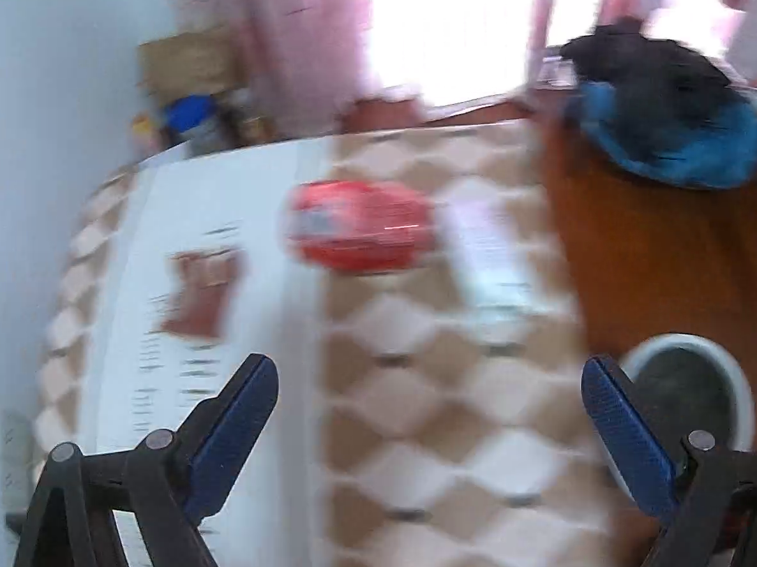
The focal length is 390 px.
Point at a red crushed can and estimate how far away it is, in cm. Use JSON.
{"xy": [361, 226], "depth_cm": 28.5}
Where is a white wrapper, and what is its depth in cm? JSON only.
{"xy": [492, 259], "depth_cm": 29.1}
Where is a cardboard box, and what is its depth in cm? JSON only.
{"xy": [188, 64], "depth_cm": 82.2}
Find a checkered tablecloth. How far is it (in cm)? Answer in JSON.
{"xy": [438, 438], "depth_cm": 25.3}
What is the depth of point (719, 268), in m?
0.790
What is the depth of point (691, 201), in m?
0.900
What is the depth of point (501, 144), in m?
0.403
